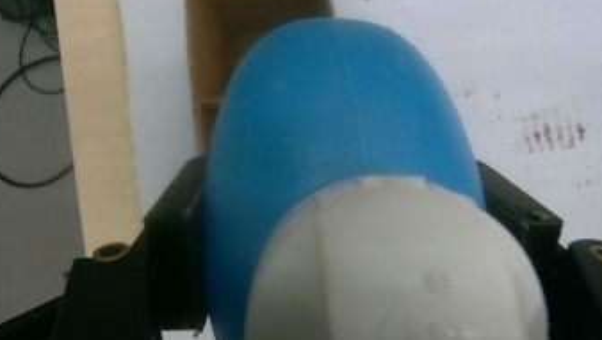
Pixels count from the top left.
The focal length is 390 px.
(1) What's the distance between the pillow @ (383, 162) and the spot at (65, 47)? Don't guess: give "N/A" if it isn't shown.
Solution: N/A
(2) distance camera the spot at (535, 66)
Solution: 41.2 cm.
(3) Can the camera see the white cap right now? Answer yes or no.
Solution: Yes.
